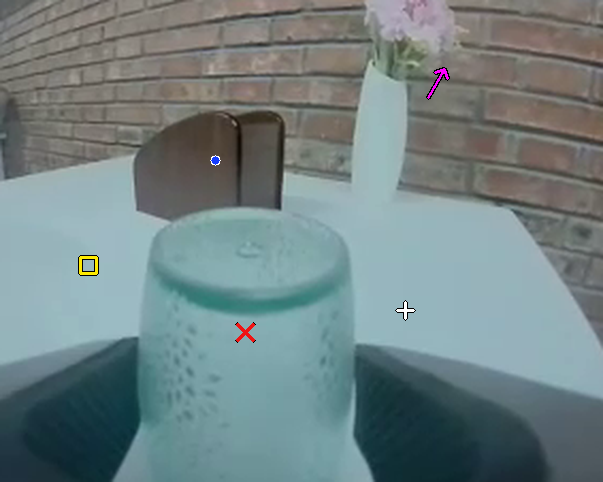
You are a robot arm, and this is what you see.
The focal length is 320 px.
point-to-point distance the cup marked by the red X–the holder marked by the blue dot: 25 cm
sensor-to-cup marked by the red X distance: 6 cm
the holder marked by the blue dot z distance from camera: 28 cm
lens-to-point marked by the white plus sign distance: 23 cm
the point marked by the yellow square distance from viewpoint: 24 cm
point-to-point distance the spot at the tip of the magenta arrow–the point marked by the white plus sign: 40 cm
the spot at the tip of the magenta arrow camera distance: 44 cm
